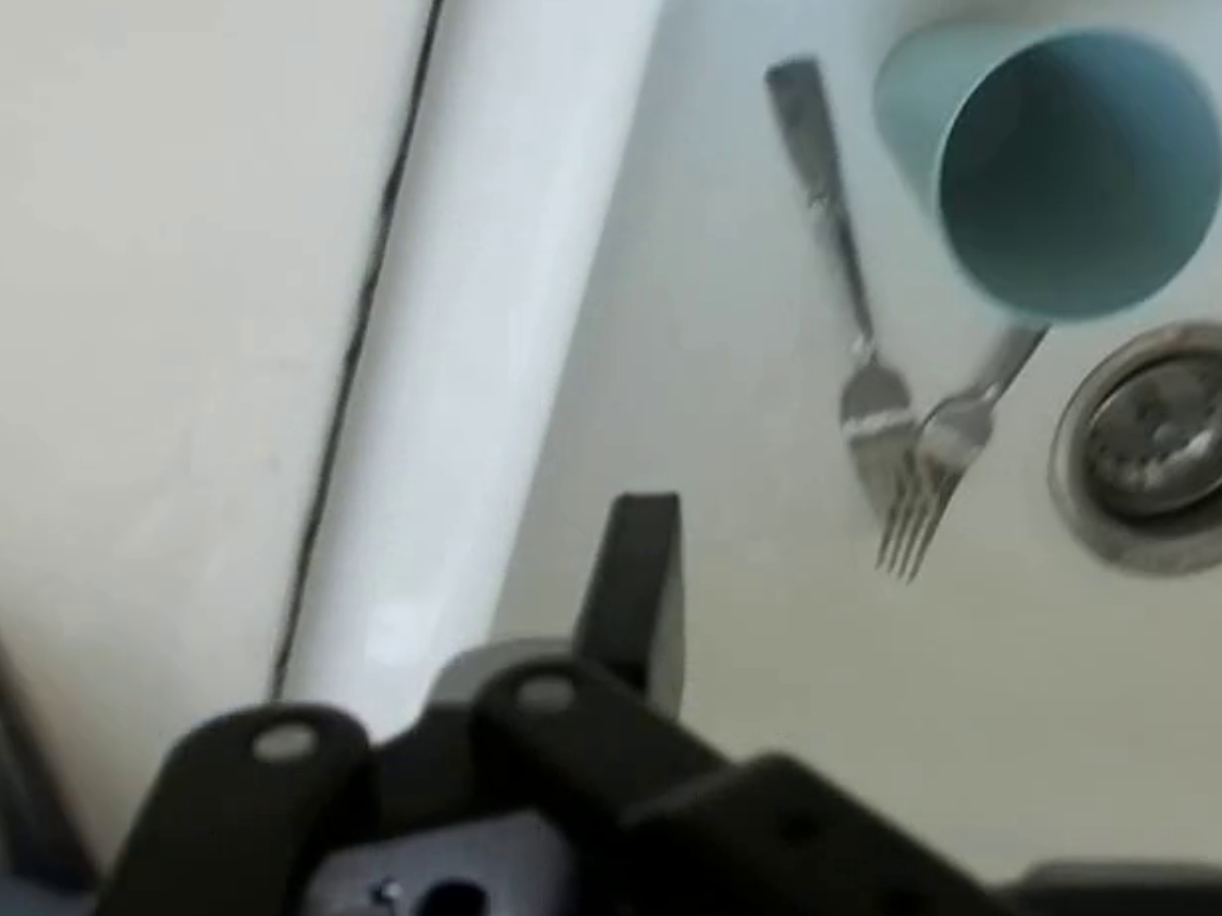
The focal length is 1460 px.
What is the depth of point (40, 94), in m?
0.31
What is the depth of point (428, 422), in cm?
33.4
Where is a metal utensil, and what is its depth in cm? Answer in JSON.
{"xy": [879, 422], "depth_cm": 57.2}
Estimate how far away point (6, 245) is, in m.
0.32
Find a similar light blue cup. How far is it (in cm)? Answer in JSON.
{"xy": [1046, 124], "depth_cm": 50.9}
